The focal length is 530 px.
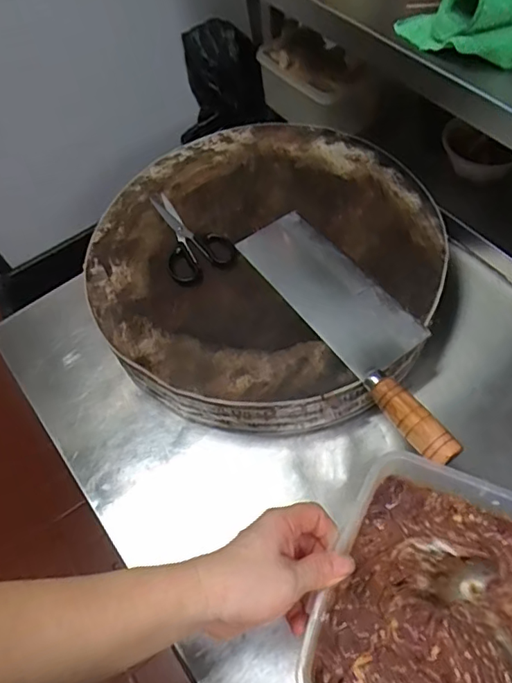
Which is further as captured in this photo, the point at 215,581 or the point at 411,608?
the point at 411,608

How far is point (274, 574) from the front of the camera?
1.255 ft

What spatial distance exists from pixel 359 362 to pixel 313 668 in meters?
0.268

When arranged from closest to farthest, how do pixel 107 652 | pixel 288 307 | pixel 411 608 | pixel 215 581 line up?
1. pixel 107 652
2. pixel 215 581
3. pixel 411 608
4. pixel 288 307

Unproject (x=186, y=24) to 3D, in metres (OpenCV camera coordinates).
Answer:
(-0.125, -0.570, 0.938)

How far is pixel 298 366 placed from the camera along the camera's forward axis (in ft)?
1.732

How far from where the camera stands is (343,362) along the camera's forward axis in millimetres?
533

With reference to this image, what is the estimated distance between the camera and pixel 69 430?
1.997 feet

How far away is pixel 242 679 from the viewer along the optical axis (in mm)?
467

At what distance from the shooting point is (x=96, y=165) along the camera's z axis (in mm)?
929

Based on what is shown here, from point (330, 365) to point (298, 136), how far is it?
35.8 cm

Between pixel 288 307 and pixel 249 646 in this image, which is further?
pixel 288 307

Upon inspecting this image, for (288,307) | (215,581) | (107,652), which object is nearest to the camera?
(107,652)

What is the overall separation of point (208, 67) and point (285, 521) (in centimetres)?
80.8

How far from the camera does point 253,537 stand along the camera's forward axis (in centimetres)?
40.9

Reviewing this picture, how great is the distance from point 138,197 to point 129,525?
399mm

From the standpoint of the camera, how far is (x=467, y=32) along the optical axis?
421mm

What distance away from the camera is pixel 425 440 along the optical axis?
46.6cm

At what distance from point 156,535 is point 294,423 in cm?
19.4

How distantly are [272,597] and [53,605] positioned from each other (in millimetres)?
147

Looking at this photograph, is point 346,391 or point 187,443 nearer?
point 346,391

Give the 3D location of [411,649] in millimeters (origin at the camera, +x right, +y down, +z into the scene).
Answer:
(125, 246, 421)

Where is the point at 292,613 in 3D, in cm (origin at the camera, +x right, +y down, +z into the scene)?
(2.9, 21.8, 42.4)
